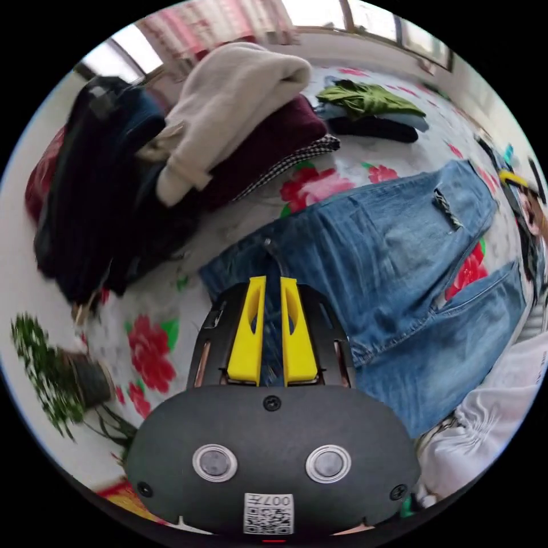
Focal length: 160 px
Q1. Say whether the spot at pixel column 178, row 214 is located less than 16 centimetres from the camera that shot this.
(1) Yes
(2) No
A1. 2

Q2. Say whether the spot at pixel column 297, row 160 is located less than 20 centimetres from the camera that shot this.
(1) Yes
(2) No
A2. 2

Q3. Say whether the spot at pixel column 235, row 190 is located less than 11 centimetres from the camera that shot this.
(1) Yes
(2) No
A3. 2

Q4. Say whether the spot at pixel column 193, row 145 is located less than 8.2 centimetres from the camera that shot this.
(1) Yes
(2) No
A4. 2

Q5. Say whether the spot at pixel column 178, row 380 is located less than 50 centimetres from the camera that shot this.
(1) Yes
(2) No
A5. 1

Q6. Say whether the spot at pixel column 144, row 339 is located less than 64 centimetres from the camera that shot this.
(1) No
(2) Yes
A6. 2

